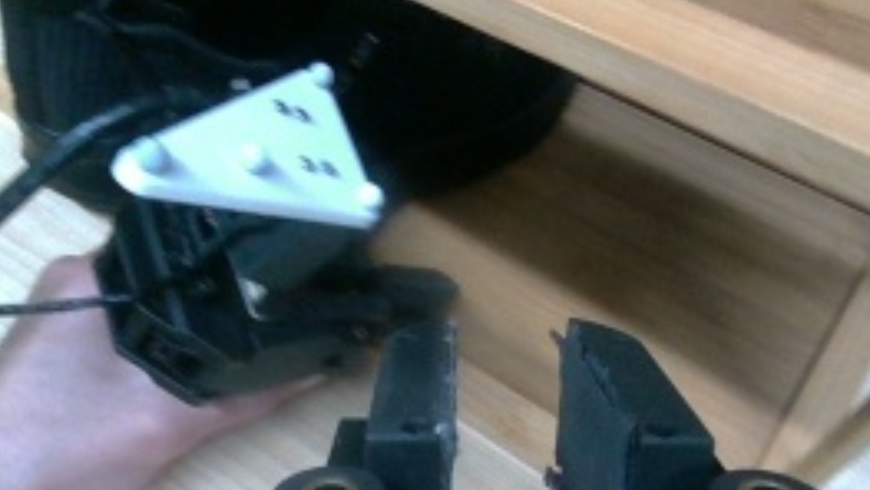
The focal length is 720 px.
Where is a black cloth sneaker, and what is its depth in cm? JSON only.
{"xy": [127, 24], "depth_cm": 22.6}
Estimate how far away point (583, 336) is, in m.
0.101
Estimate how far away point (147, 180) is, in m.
0.150
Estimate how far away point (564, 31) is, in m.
0.134
